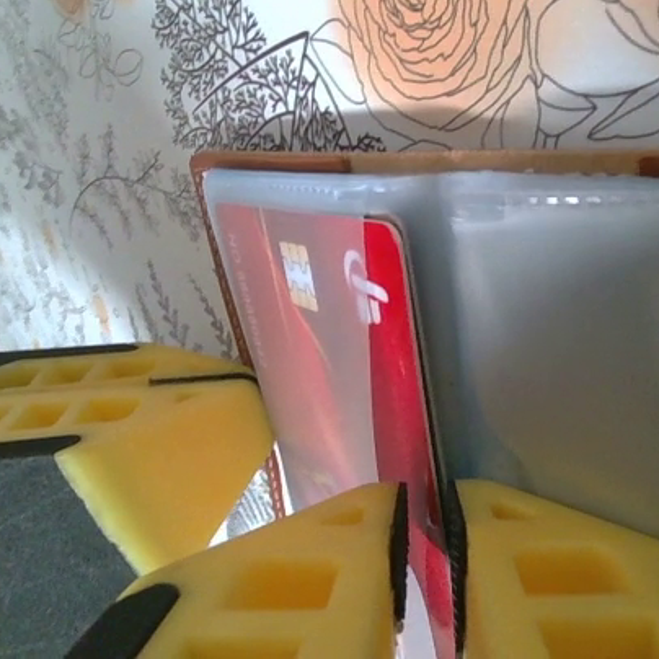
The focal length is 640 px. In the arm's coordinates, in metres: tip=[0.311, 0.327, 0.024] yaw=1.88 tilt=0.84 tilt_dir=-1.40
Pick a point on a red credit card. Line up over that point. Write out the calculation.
Red credit card: at (320, 279)
Spot straight below the gripper: (431, 508)
Error right in the picture ~ -0.023 m
Error up in the picture ~ 0.030 m
Picture right, in the arm's axes = (cos(yaw), sin(yaw)) = (cos(1.88), sin(1.88)) = (-0.304, 0.953)
Picture up, in the arm's axes = (-sin(yaw), cos(yaw)) = (-0.953, -0.304)
Move = error right * picture right + error up * picture up = -0.023 * (-0.304, 0.953) + 0.030 * (-0.953, -0.304) = (-0.022, -0.031) m
New position = tip + move = (0.311, 0.327) + (-0.022, -0.031) = (0.289, 0.296) m
Length of the move = sqrt((-0.022)**2 + (-0.031)**2) = 0.038 m
Lined up before moving (within 0.02 m)? 0.038 >= 0.02, so no
